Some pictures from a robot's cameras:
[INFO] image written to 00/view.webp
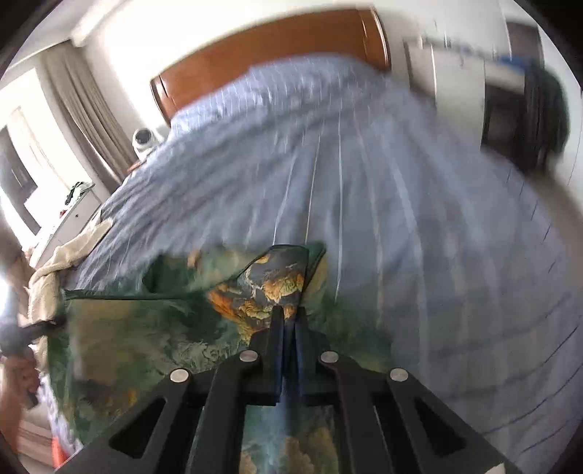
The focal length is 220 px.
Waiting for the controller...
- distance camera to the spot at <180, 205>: 48.7 centimetres.
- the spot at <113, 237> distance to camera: 50.4 centimetres.
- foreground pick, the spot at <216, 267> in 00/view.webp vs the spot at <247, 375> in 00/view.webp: The spot at <247, 375> in 00/view.webp.
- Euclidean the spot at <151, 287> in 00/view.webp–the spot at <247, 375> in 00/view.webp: 30.2 centimetres.
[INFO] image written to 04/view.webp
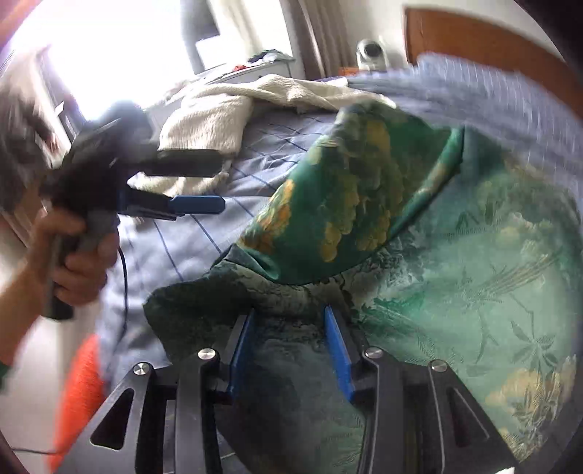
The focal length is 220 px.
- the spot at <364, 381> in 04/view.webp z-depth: 6.8 centimetres.
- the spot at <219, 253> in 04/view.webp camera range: 21.6 centimetres.
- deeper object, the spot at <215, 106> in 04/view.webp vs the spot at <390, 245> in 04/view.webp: The spot at <215, 106> in 04/view.webp.
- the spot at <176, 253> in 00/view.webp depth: 38.2 centimetres.
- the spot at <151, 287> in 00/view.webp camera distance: 30.0 centimetres.
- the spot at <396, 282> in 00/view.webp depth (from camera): 22.5 centimetres.
